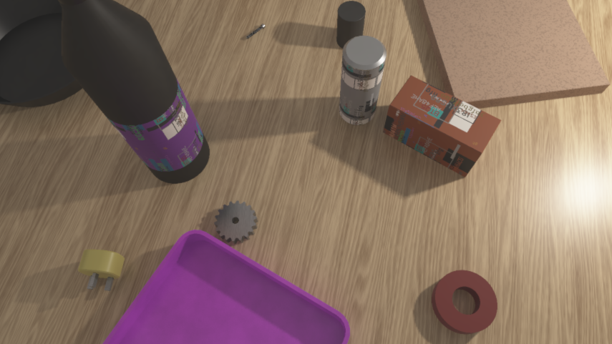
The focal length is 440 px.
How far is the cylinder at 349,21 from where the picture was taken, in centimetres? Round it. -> About 65 cm.
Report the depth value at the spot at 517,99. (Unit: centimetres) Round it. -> About 64 cm.
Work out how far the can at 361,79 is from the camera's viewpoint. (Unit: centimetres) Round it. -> About 54 cm.
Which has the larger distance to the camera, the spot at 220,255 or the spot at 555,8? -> The spot at 555,8.
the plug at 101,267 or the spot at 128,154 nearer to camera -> The plug at 101,267.
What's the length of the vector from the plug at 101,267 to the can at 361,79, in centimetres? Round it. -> About 38 cm.
